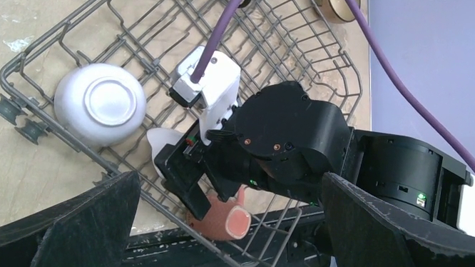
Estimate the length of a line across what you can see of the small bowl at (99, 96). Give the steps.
Real size ≈ 10.0 cm
Opposite edges: (70, 73), (131, 134)
Size in pixels = √((131 − 70)² + (134 − 73)²) = 86 px
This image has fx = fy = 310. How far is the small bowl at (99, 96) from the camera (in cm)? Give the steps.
Depth = focal length × real size / size in pixels = 310 × 10.0 / 86 = 36.0 cm
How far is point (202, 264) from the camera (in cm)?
49.6
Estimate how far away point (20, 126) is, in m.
0.357
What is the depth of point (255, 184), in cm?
28.8
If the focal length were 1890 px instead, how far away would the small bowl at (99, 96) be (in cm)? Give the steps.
Depth = focal length × real size / size in pixels = 1890 × 10.0 / 86 = 219.8 cm
